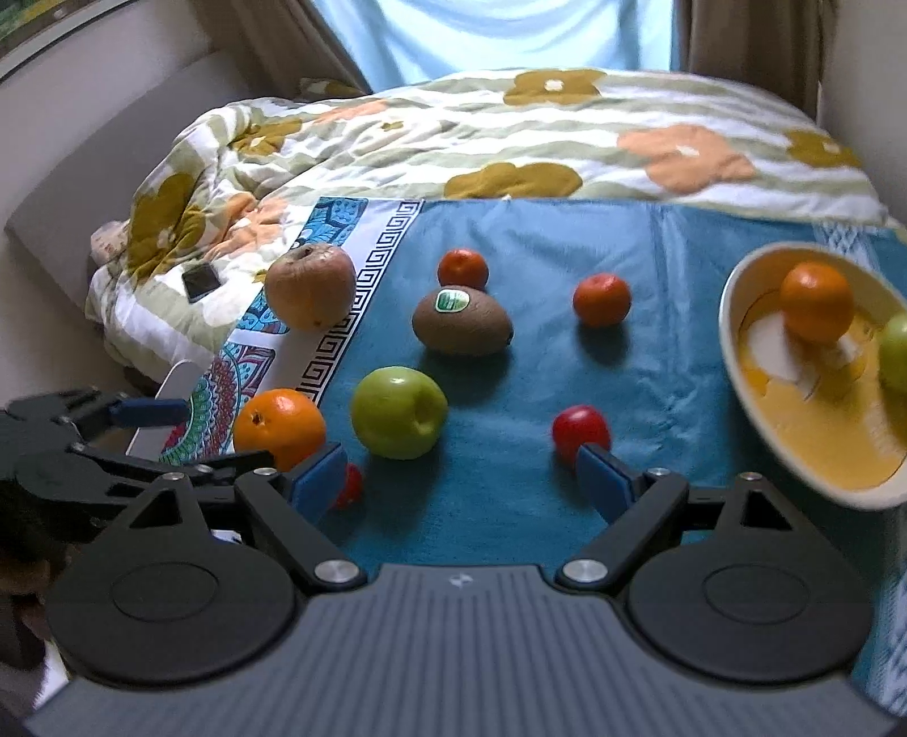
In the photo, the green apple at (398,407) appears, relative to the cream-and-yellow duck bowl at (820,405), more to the left.
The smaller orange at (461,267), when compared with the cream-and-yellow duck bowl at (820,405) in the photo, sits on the left.
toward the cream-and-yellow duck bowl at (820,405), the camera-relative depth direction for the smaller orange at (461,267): closer
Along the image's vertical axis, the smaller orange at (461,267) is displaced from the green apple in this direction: up.
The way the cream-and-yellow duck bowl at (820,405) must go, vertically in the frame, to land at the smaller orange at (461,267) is up.
